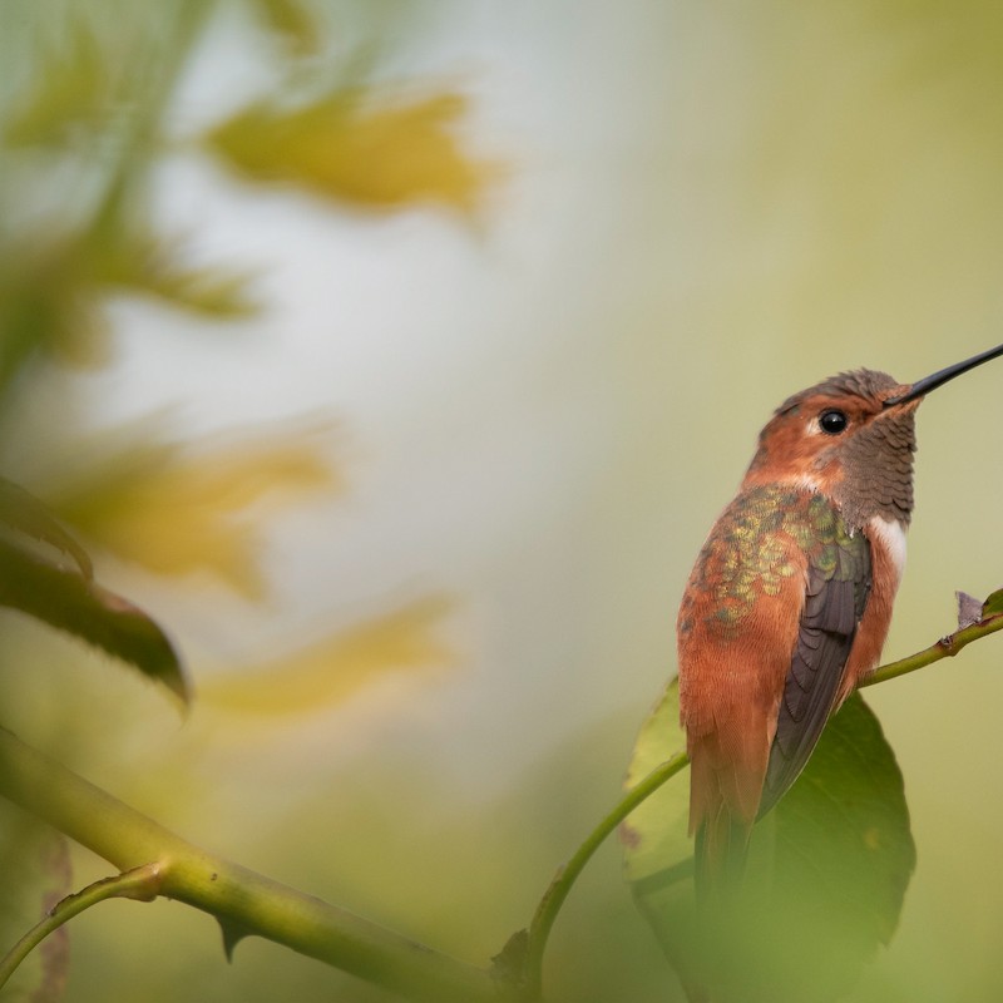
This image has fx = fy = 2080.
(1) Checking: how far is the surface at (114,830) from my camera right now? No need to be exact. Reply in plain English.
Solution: The camera sees the surface at (114,830) at a depth of 17 centimetres.
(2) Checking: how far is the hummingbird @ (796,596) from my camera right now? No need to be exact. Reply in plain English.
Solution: The camera sees the hummingbird @ (796,596) at a depth of 26 centimetres.
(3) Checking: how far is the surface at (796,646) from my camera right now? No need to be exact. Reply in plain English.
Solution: The camera sees the surface at (796,646) at a depth of 24 centimetres.
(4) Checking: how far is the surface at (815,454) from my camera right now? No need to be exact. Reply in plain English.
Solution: The camera sees the surface at (815,454) at a depth of 30 centimetres.
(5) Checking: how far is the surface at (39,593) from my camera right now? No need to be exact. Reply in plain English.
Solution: The camera sees the surface at (39,593) at a depth of 16 centimetres.
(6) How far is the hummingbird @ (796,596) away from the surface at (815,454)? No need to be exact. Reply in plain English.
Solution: The distance separating the hummingbird @ (796,596) and the surface at (815,454) is roughly 5 centimetres.
